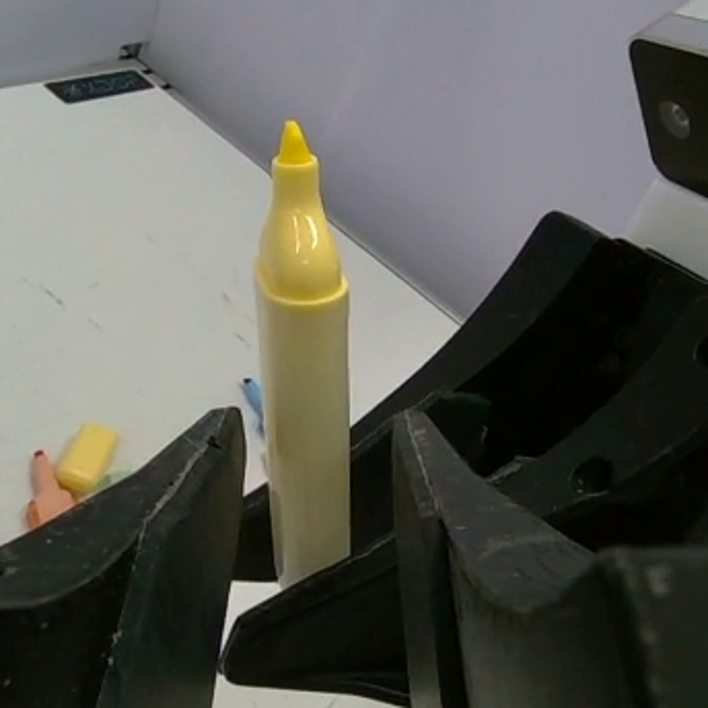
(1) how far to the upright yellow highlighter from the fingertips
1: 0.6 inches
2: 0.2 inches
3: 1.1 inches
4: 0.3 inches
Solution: 3
